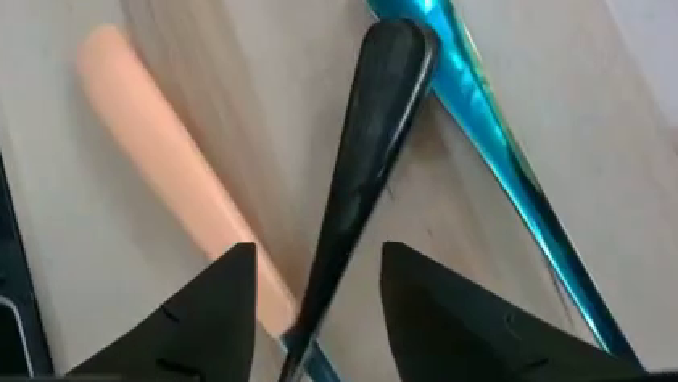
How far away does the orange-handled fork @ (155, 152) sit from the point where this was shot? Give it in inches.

5.8 inches

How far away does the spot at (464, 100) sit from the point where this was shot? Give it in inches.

5.1 inches

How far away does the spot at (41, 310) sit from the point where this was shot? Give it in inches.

6.5 inches

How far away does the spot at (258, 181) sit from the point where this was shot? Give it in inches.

5.9 inches

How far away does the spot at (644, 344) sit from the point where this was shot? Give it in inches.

4.9 inches

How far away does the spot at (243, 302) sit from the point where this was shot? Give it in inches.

3.2 inches

